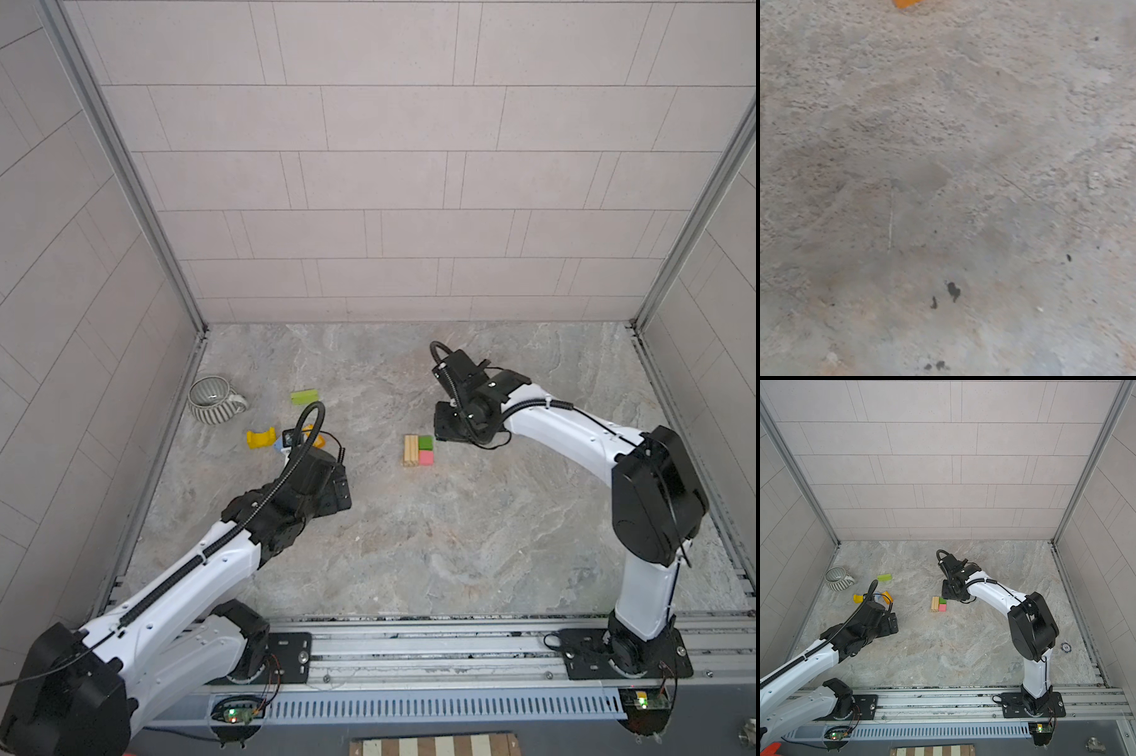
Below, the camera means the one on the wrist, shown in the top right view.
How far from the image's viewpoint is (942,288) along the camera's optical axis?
188mm

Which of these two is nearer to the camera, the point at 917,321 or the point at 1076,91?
the point at 917,321

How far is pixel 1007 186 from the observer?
19.7 cm

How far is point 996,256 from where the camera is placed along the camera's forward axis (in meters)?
0.194

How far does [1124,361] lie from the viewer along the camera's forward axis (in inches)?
7.87

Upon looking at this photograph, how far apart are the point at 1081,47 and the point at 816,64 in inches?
4.60

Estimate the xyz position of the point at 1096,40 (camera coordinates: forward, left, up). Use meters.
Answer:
(0.211, -0.066, 0.063)

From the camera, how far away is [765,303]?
0.176 meters

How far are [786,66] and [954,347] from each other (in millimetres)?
124

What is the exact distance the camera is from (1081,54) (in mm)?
209

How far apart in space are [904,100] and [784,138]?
0.050 m

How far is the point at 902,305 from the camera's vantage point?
0.607 ft

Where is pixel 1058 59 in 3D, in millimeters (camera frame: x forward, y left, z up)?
(207, -48, 54)

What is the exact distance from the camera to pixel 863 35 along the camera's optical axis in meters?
0.192

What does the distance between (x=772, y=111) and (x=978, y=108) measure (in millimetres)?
84

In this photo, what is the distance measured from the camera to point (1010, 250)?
195 millimetres

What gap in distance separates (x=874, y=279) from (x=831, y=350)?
0.093 feet

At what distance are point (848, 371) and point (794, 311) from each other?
29 mm

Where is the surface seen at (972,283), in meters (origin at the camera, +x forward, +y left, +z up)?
(0.191, -0.009, -0.035)
